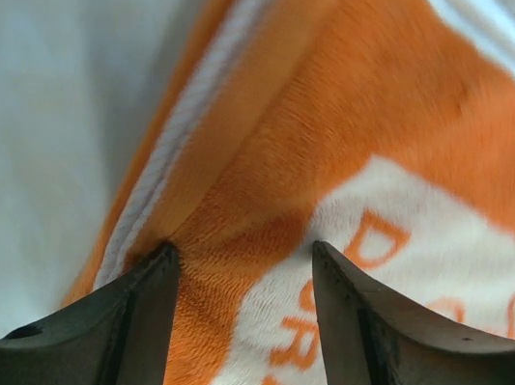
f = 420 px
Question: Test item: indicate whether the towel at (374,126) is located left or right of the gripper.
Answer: Right.

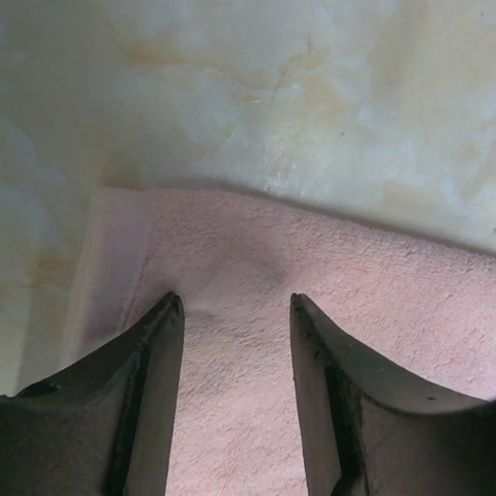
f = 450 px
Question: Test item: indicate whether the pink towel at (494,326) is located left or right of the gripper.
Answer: Right.

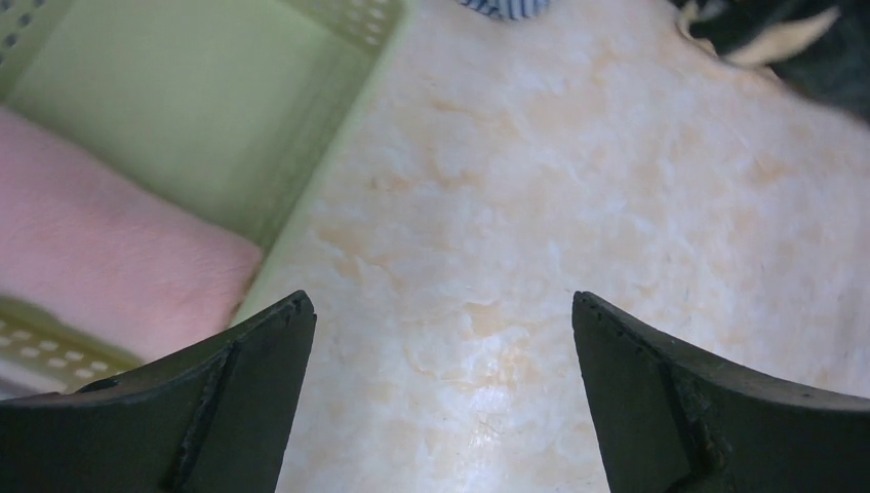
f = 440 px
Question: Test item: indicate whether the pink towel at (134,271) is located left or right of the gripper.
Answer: Left.

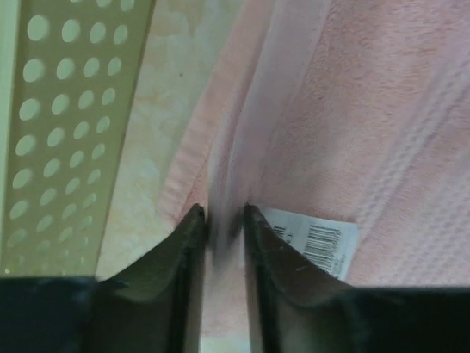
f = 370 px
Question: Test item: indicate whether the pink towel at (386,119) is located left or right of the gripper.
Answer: Right.

